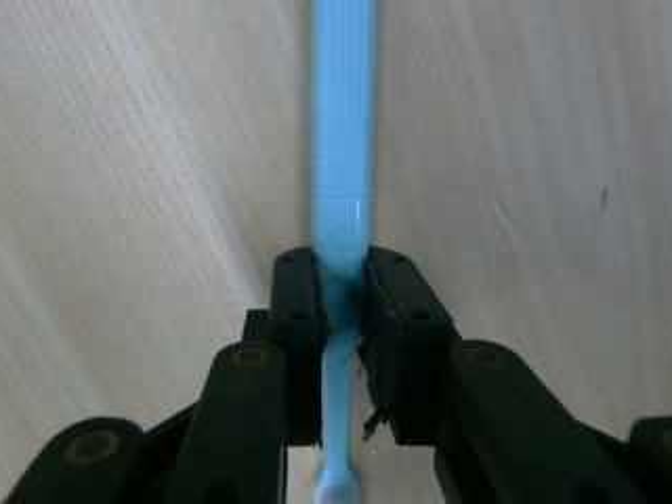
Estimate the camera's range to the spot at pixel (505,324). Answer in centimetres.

It's about 11.5 centimetres away.

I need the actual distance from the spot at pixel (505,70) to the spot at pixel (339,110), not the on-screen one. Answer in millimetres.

41 millimetres or so.

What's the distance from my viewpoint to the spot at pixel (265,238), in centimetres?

Close to 10.6 centimetres.

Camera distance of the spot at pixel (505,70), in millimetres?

Somewhere near 100 millimetres.

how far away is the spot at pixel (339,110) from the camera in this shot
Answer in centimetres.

Maybe 8.4 centimetres.

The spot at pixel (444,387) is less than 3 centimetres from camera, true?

no

